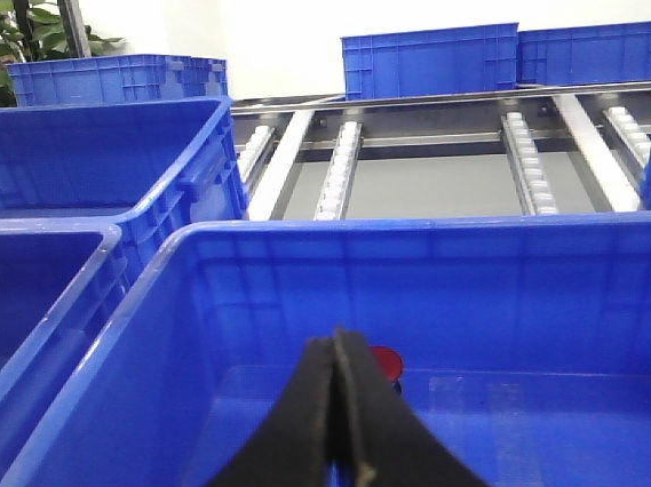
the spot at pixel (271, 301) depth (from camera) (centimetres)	49.3
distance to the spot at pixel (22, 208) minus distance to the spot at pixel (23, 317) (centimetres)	32.1
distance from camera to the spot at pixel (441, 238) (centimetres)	43.1
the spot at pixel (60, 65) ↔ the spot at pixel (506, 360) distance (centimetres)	148.2
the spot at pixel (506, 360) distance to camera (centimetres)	49.1
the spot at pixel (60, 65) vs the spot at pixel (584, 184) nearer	spot at pixel (584, 184)
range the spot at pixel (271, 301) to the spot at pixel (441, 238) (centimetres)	15.9
